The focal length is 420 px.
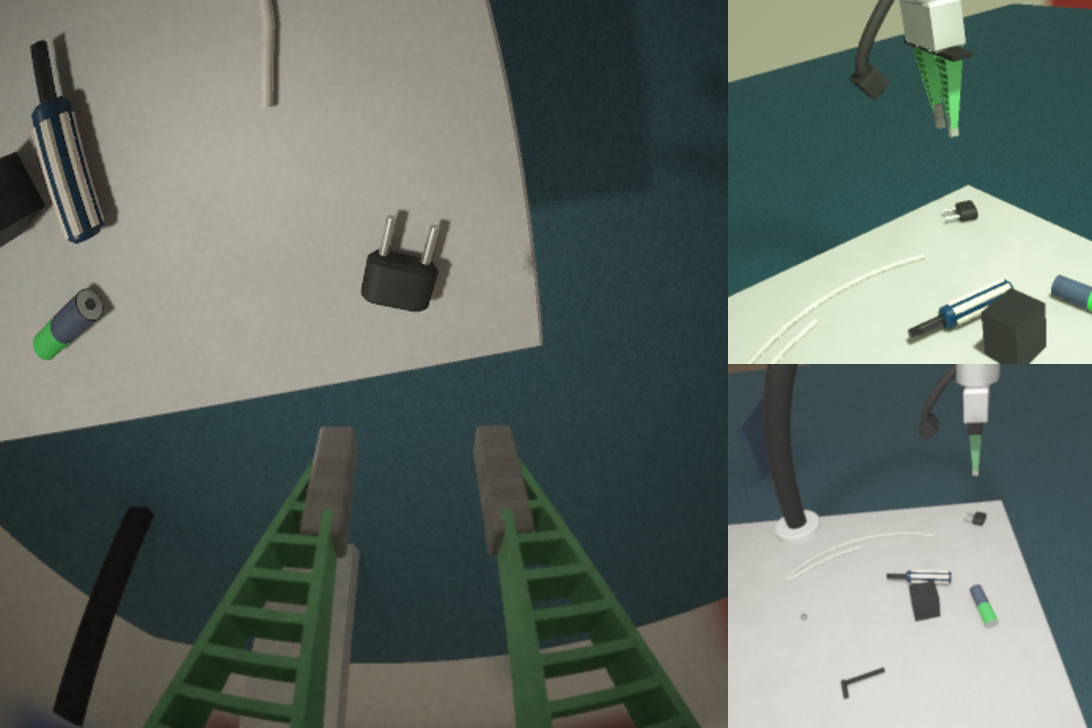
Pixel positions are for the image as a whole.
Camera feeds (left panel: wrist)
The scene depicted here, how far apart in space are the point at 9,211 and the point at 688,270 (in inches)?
53.64

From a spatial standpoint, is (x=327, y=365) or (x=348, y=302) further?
(x=327, y=365)

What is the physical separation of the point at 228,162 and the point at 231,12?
0.227 ft

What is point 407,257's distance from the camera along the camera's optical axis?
0.186 meters

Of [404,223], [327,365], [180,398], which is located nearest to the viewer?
[404,223]

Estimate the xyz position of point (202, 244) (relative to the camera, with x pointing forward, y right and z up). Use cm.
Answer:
(19.6, -8.2, 5.9)

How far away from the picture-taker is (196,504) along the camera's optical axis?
187.1 cm

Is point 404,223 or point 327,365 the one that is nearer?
point 404,223

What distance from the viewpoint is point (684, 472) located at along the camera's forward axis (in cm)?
145.1

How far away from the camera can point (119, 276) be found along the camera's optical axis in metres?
0.212

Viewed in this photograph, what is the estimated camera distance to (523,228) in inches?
6.88

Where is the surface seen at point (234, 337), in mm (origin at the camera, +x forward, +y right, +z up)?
(229, -73, 15)

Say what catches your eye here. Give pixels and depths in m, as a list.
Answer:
- screwdriver (63,154): 0.152 m
- plug (400,274): 0.179 m
- battery (68,324): 0.210 m

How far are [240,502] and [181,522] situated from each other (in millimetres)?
525

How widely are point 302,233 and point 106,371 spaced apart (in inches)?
7.10

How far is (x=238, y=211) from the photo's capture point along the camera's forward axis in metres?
0.185

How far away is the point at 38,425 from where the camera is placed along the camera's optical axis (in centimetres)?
31.5

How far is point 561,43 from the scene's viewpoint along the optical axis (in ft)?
2.157
